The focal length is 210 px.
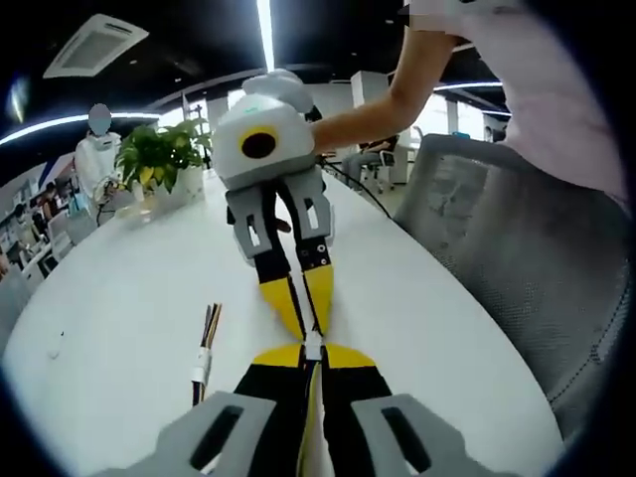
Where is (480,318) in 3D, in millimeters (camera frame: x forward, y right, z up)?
(147, 158, -69)

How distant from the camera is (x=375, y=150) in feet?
9.445

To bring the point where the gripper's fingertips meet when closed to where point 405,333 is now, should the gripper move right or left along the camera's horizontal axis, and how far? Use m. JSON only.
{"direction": "right", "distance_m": 0.078}

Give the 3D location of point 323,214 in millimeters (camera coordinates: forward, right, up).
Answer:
(158, 5, 25)

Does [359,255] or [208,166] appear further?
[208,166]

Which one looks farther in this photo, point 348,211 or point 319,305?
point 348,211

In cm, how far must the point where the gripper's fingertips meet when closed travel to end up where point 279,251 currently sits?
6.0

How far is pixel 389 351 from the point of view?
0.142 metres

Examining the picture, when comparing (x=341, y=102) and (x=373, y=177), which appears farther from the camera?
(x=341, y=102)

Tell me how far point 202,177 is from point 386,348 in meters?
0.701

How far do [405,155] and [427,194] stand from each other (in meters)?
3.586

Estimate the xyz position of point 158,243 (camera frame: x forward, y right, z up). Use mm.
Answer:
(357, -338, 6)

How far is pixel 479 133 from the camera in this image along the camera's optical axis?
3.542 metres

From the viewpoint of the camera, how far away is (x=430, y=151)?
0.914 feet

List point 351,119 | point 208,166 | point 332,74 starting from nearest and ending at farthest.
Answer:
point 351,119
point 208,166
point 332,74

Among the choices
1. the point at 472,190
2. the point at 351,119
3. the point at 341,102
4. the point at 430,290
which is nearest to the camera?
the point at 430,290

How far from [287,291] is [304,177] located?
92mm

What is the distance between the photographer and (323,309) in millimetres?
139

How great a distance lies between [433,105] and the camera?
3887 millimetres

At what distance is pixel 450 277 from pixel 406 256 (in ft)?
0.211

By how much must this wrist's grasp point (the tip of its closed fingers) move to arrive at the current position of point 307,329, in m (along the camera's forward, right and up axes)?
(0.045, -0.005, -0.020)

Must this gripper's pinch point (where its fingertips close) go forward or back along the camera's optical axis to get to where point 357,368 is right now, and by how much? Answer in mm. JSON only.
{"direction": "back", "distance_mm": 47}

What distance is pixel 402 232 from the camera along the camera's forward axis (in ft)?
1.018

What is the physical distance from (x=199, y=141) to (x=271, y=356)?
28.24 inches

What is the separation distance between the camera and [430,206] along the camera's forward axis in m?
0.278

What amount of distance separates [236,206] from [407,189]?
28.7 centimetres

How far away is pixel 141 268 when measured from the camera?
0.274 m
